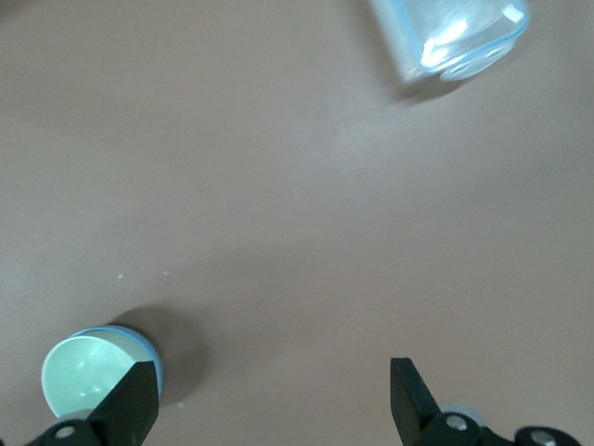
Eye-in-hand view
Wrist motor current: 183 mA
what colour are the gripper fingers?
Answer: The gripper fingers are black.
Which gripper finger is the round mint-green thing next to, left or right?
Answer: Left
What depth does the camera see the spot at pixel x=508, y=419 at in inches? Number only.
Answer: 20.4
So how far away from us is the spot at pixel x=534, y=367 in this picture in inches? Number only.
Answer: 20.2
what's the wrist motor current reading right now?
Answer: The wrist motor current reads 183 mA.
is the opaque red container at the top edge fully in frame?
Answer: The container at the top edge is clear rather than opaque red, and it's cut off by the frame.
